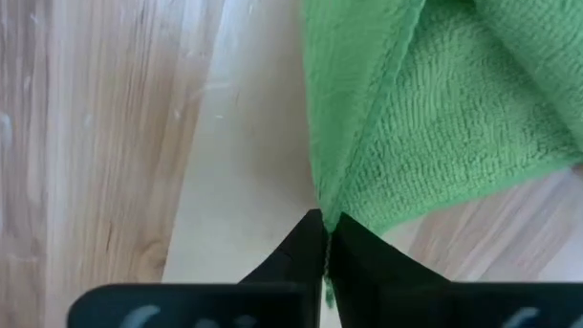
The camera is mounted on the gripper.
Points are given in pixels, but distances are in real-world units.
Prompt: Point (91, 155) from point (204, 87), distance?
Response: About 1.8 inches apart.

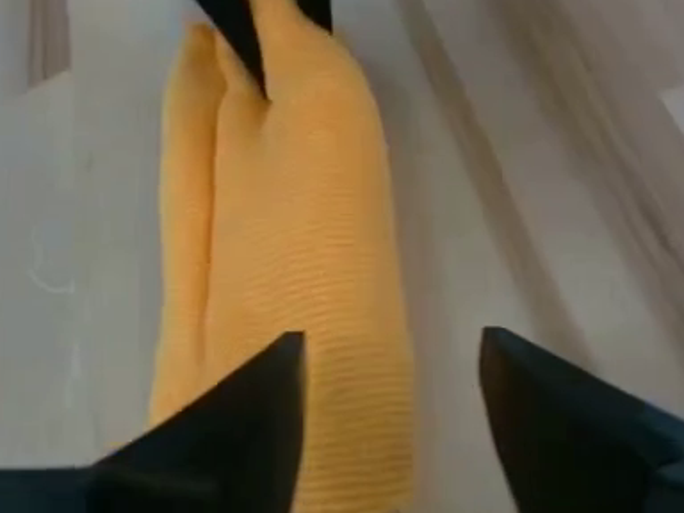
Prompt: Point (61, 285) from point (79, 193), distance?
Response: About 1.4 inches apart.

